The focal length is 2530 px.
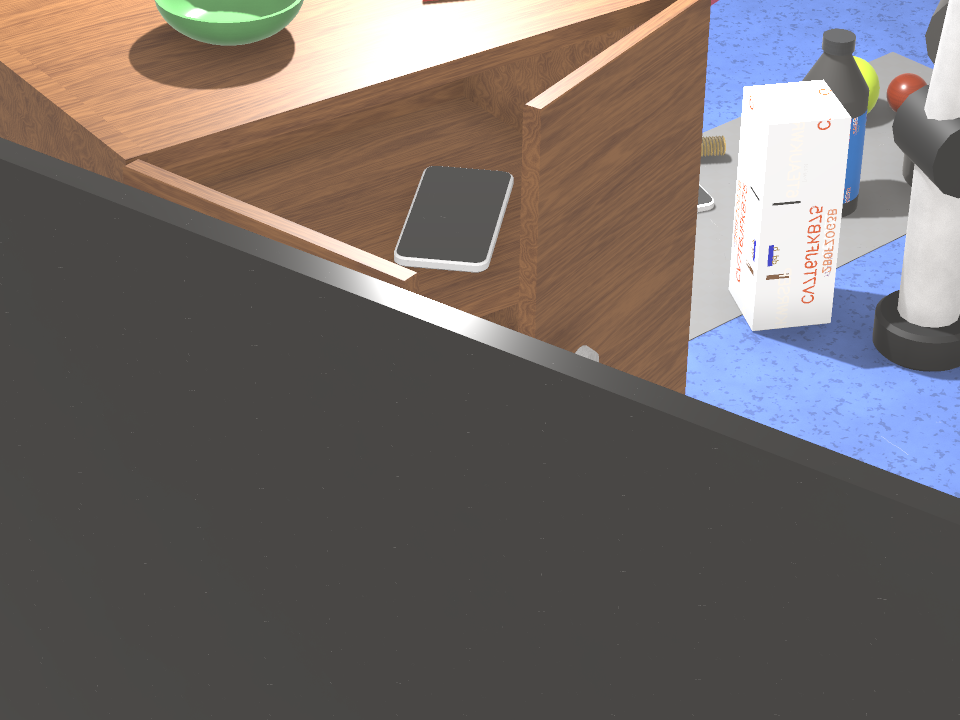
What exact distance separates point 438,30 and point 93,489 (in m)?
0.404

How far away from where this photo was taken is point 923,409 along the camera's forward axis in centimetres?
209.5

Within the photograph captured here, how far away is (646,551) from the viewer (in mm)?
1340

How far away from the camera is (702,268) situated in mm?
2284

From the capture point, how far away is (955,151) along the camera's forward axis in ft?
6.667

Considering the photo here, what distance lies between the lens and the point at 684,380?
6.492 feet

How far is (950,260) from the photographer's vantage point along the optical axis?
2104mm

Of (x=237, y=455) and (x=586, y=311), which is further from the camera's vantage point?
(x=586, y=311)

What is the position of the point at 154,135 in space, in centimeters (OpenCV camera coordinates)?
(-20.7, -14.3, 160.9)

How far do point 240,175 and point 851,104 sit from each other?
0.625 meters

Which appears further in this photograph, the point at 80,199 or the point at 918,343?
the point at 918,343

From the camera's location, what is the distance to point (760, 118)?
82.93 inches

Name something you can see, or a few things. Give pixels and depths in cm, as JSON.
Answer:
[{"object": "phone", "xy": [454, 219], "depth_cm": 190.5}]

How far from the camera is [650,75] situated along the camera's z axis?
1.763 m

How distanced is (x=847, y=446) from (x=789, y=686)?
746mm

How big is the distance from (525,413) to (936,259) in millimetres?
843

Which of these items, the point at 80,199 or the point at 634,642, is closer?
the point at 634,642

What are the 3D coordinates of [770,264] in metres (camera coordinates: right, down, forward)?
(0.248, -0.082, 2.160)
